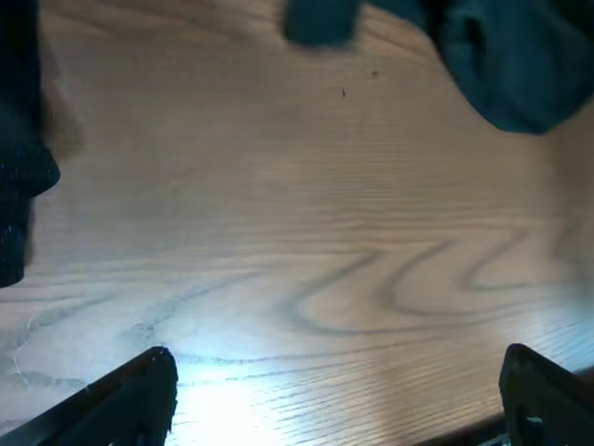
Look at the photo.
Lateral offset direction of the black garment seen at (532, 51) relative to the TCP: left or right?
right
In gripper-forward terms, how far away is the black garment seen at (532, 51) from the tips? I need it in centimetres. Roughly is fine.
38
how far is the black garment seen at (532, 51) off the gripper line vertically in the hand cam
I need it in centimetres. Roughly is fine.
up by 5
